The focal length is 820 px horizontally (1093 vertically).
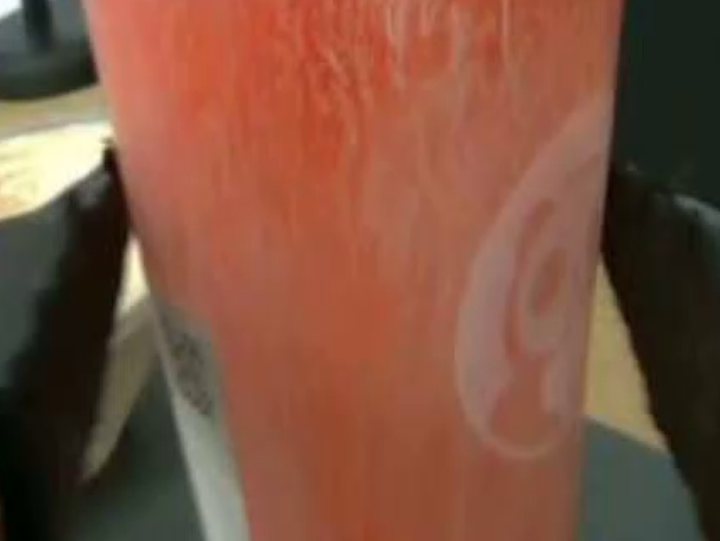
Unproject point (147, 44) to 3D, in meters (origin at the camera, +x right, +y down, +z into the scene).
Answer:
(-0.025, -0.020, 0.093)

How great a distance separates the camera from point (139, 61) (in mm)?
95

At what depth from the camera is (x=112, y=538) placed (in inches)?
9.78

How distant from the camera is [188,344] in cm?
11.1

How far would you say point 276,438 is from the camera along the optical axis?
0.355 ft

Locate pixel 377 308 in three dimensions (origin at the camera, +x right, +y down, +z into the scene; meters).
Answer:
(0.002, 0.003, 0.097)

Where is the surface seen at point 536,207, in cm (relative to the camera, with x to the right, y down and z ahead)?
(2.0, -0.6, 9.5)

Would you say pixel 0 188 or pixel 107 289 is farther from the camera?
pixel 0 188

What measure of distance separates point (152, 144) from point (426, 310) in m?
0.036

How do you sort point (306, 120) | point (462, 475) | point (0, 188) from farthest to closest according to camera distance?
point (0, 188), point (462, 475), point (306, 120)

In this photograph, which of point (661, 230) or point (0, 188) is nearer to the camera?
point (661, 230)

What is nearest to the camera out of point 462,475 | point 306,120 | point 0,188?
point 306,120

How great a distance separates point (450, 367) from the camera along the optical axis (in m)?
0.102

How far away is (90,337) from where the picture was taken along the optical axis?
10.6 cm

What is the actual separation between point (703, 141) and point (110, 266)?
28.7cm

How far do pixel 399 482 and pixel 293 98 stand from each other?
0.042 meters

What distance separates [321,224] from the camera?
9.3cm

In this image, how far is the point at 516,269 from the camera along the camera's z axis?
9.8 cm

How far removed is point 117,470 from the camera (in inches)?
10.55

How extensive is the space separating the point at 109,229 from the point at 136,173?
1.4 cm

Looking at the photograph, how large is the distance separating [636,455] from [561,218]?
0.181 m

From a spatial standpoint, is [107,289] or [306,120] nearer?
[306,120]
